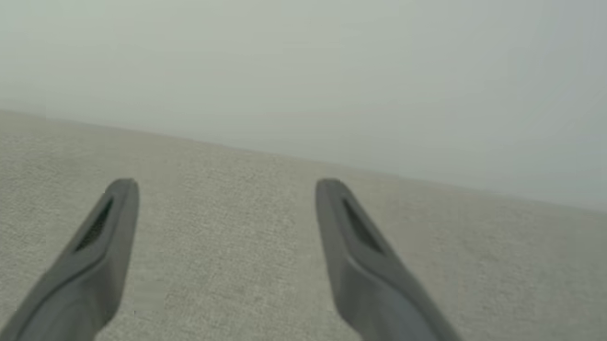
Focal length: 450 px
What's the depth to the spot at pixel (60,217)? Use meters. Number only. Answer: 0.324
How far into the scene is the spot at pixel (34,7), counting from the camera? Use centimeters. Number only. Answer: 59.4
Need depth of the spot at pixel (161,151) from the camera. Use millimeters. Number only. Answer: 443
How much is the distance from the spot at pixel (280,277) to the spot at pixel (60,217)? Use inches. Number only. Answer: 7.0
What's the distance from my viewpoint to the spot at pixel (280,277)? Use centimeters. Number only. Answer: 30.0
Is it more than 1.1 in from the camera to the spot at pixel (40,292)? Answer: Yes
